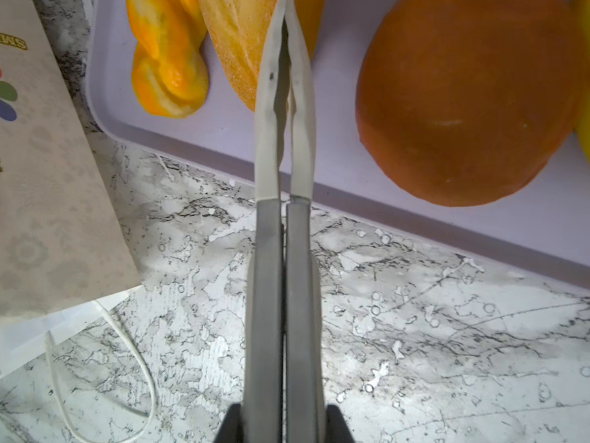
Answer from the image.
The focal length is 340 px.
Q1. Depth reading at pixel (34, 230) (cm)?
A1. approx. 17.2 centimetres

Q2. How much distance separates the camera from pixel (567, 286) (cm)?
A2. approx. 16.2 centimetres

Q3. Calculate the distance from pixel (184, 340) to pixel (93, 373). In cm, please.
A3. approx. 9.6 centimetres

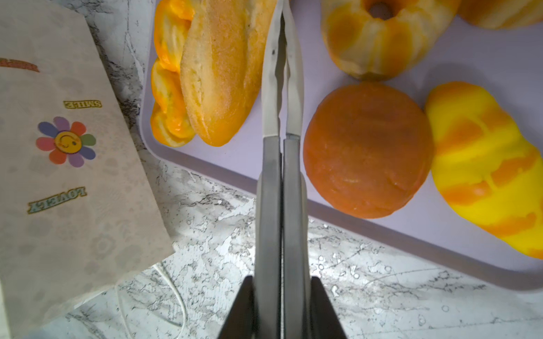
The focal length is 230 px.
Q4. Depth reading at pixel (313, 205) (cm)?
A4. approx. 21.7 centimetres

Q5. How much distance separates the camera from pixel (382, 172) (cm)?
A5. approx. 14.9 centimetres

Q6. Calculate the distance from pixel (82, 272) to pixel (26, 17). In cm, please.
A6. approx. 21.2 centimetres

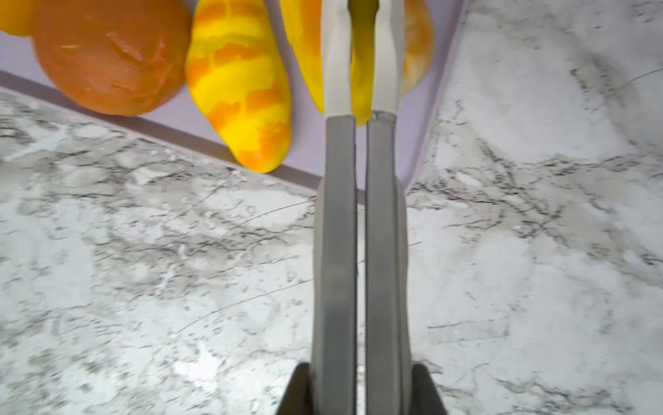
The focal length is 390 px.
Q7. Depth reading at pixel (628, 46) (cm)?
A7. approx. 26.0 centimetres

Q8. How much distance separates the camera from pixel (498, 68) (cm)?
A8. approx. 26.8 centimetres

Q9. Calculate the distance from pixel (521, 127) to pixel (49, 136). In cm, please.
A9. approx. 33.4 centimetres

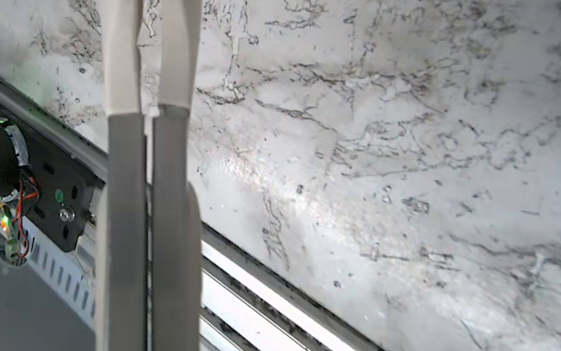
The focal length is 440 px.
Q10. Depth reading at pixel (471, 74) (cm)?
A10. approx. 21.9 centimetres

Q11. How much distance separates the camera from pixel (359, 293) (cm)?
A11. approx. 25.1 centimetres

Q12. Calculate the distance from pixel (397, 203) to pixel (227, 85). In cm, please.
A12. approx. 10.9 centimetres

